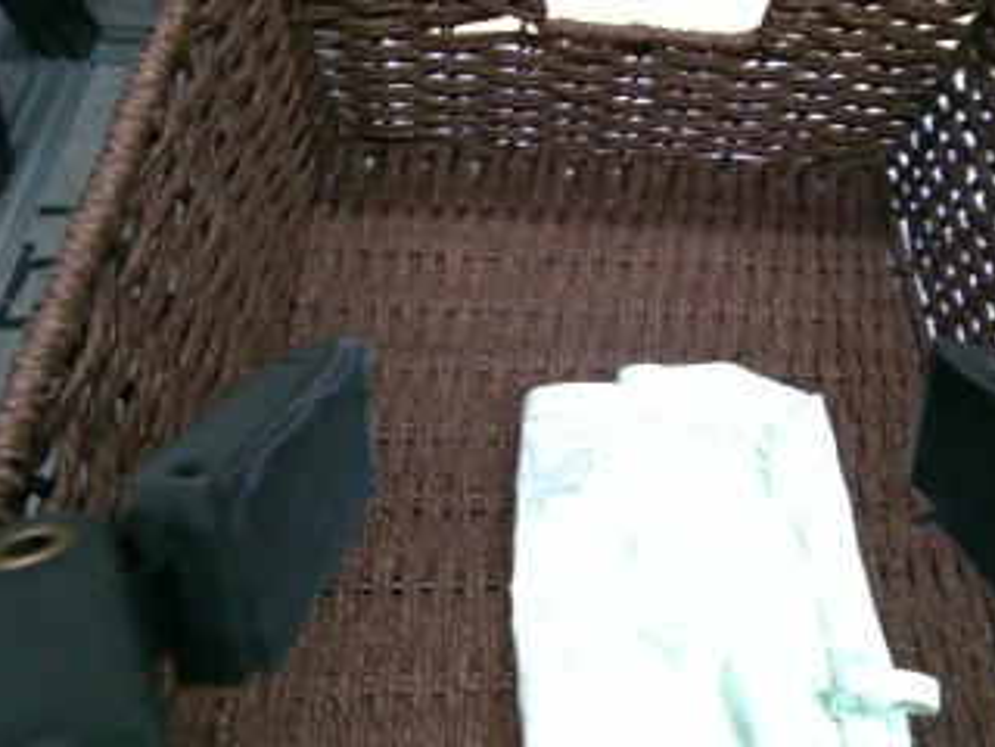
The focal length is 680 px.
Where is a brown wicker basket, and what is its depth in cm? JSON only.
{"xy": [206, 253], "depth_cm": 17.6}
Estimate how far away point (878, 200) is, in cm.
31.2
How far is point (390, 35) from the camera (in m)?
0.247
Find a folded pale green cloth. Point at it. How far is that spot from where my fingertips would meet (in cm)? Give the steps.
Where the fingertips would meet: at (660, 385), depth: about 11.2 cm
Folded pale green cloth: at (688, 561), depth: about 21.2 cm
Forward = object depth - fingertip depth = 21.2 - 11.2 = 10.0 cm
Right of the fingertips: about 1.8 cm
Down from the fingertips: about 5.7 cm
Total distance = sqrt(forward^2 + right^2 + down^2) = sqrt(10.0^2 + 1.8^2 + 5.7^2) = 11.7 cm
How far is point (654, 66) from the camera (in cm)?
26.3
